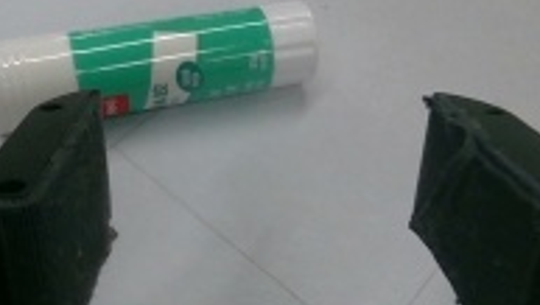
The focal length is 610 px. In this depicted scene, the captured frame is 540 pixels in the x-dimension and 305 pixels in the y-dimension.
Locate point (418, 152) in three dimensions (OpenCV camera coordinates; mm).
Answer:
(45, 0, 189)

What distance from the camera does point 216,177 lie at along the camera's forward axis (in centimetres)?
17.4

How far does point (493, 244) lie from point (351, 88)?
0.116m

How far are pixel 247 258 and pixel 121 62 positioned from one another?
6.4cm

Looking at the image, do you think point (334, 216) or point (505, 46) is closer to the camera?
point (334, 216)

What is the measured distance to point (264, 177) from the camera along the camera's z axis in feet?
0.579

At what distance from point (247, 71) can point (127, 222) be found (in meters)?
0.056

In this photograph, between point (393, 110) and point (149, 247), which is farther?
point (393, 110)

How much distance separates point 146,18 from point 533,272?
0.526ft

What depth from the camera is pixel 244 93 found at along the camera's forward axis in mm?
186

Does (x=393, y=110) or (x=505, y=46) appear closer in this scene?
(x=393, y=110)

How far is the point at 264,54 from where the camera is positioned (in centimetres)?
17.8

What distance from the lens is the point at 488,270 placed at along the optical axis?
92 millimetres

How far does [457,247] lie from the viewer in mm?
102

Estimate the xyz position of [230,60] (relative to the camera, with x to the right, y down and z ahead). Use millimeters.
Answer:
(-11, -26, 176)

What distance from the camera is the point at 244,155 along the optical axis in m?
0.180

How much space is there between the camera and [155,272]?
0.509 ft
